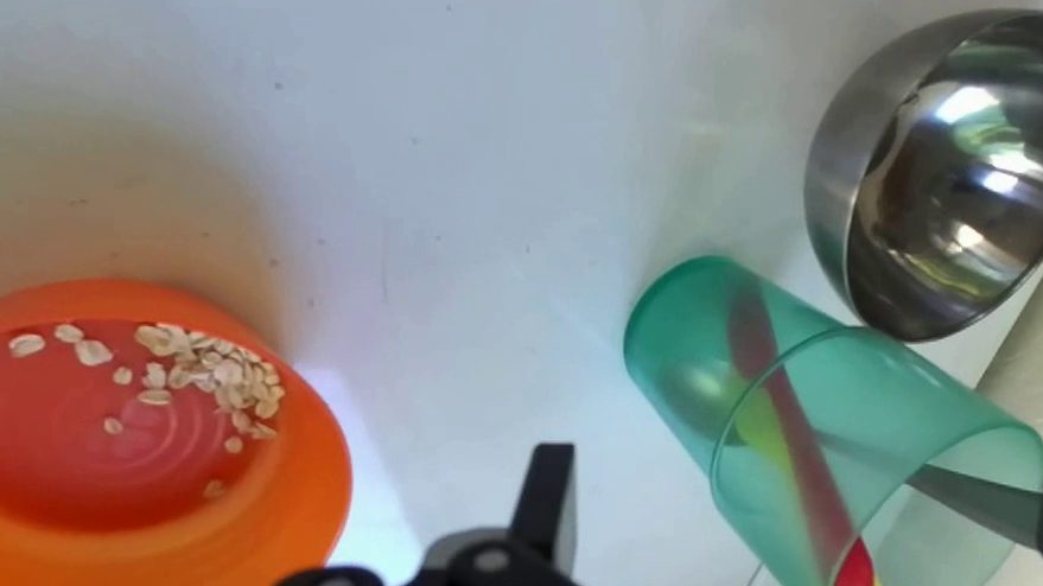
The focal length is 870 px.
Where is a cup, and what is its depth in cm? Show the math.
Position in the image: (812, 415)
Edges: (724, 517), (912, 351)
Span in pixels = √((912 - 724)² + (517 - 351)²) = 251 px
Actual span ≈ 8.0 cm
Depth = focal length · actual span / span in pixels = 870 · 8.0 / 251 = 27.7 cm
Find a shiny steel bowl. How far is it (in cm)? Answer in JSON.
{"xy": [960, 125], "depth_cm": 32.6}
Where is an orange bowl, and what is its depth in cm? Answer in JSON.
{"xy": [69, 572], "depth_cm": 26.5}
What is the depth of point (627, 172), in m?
0.303
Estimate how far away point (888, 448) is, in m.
0.240
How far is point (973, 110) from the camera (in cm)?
32.1
